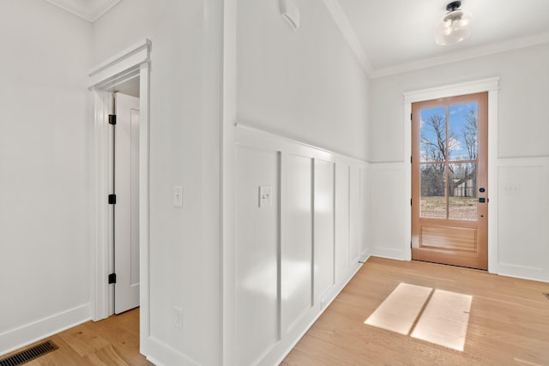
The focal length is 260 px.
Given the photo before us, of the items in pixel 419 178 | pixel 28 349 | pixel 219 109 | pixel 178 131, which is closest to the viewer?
pixel 219 109

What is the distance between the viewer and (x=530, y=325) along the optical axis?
2.09 metres

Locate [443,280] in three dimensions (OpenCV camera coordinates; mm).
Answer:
(1995, 1151, 3023)

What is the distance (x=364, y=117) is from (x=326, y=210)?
2108mm

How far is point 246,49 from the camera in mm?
1421

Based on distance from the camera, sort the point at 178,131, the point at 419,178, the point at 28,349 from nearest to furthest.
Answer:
the point at 178,131
the point at 28,349
the point at 419,178

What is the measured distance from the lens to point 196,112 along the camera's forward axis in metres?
1.41

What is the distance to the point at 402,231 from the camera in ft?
12.4

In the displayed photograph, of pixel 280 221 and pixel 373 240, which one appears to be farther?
pixel 373 240

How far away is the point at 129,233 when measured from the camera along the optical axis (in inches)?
92.7

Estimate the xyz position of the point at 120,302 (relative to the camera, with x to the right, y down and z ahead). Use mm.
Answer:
(-1376, 1066, 2295)

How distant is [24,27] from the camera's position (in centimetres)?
191

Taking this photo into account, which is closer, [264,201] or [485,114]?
[264,201]

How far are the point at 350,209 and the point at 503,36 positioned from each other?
2.76 meters

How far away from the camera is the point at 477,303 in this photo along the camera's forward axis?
8.07 feet

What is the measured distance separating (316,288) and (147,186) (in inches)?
60.4

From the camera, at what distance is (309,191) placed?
2021mm

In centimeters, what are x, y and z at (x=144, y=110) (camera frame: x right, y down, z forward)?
(-87, -49, 171)

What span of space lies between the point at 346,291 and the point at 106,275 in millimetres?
2286

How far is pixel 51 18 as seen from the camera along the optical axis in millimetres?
2033

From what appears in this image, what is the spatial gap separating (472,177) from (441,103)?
43.0 inches

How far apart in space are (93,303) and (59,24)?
2.33m
